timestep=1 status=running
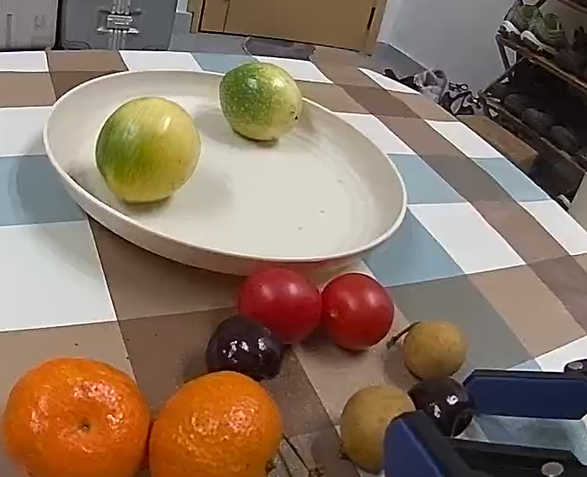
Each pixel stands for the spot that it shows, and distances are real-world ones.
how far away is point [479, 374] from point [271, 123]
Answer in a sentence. That's roughly 0.228 m.
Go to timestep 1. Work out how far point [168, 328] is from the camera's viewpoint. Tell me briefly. About 0.234 m.
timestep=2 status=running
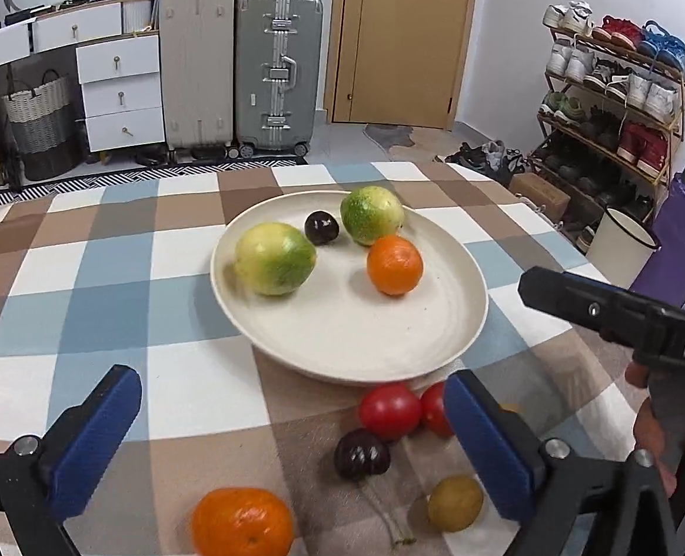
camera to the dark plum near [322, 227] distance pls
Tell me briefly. About 0.325 m.
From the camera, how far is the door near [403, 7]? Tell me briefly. 1.810 m.
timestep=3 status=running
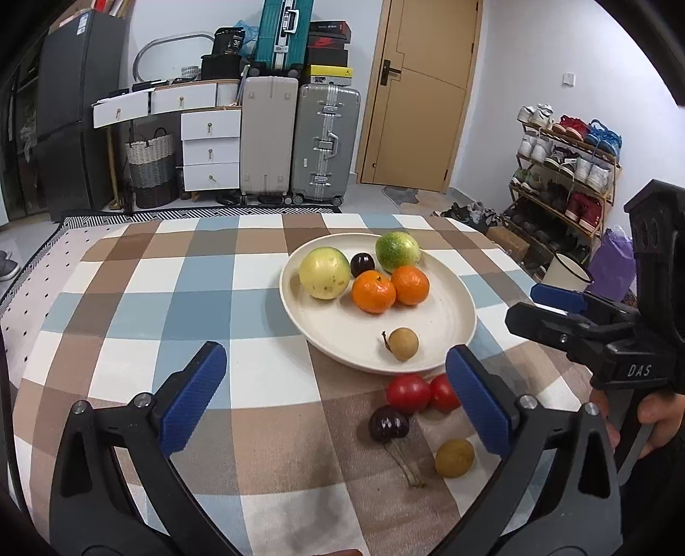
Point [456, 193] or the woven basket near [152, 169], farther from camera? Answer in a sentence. Point [456, 193] lies farther out.
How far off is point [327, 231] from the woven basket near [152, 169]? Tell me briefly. Just about 1.655 m.
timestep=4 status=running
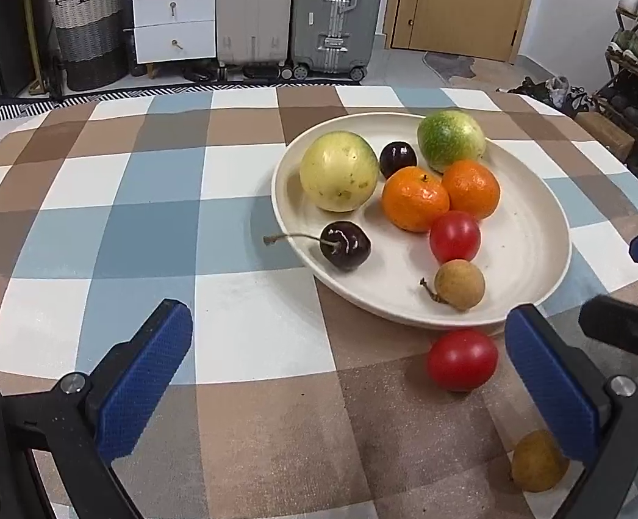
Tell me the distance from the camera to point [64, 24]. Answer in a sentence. That's 1.182 m.
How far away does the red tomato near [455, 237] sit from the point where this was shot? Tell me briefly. Around 0.228 m.
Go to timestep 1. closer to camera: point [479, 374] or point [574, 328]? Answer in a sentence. Point [479, 374] is in front.
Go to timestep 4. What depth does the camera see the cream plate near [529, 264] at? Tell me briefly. Roughly 0.251 m.
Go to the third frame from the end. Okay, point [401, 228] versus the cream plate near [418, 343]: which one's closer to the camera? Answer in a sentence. The nearer one is the cream plate near [418, 343].
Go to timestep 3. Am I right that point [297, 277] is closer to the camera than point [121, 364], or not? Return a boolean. False
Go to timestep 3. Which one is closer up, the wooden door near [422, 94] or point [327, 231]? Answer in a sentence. I'd say point [327, 231].
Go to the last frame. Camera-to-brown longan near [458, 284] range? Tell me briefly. Around 0.210 m.
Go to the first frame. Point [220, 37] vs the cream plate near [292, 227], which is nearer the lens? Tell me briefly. The cream plate near [292, 227].
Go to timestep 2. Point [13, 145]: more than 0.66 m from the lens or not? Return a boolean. True
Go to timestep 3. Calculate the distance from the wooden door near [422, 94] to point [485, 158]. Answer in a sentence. The distance is about 0.831 m.
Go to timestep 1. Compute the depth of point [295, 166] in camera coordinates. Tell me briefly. Depth: 0.380 m.
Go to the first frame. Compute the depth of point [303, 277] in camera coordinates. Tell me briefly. Depth: 0.242 m.
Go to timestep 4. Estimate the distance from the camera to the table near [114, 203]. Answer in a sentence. The table near [114, 203] sits about 0.270 m away.
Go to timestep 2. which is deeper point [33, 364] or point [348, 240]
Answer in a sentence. I think point [348, 240].
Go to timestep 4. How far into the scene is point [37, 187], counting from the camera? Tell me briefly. 0.273 m.
